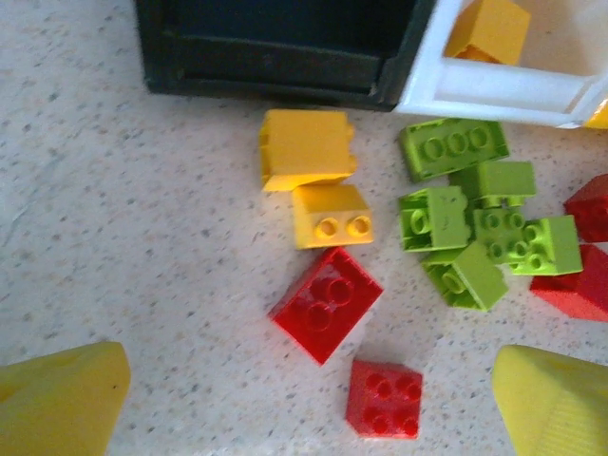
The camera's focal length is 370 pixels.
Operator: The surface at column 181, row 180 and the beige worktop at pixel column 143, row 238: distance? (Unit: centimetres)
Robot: Roughly 3.4 cm.
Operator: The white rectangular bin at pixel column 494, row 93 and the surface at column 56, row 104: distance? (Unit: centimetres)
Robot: Roughly 21.9 cm.
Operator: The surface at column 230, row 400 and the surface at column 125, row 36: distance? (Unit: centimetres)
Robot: Roughly 19.0 cm.
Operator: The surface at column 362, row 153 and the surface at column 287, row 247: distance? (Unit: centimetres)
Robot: Roughly 7.0 cm.
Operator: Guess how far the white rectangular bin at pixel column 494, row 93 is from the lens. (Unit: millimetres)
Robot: Roughly 192 mm.
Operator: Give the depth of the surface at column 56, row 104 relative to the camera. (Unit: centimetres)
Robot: Roughly 17.5 cm.
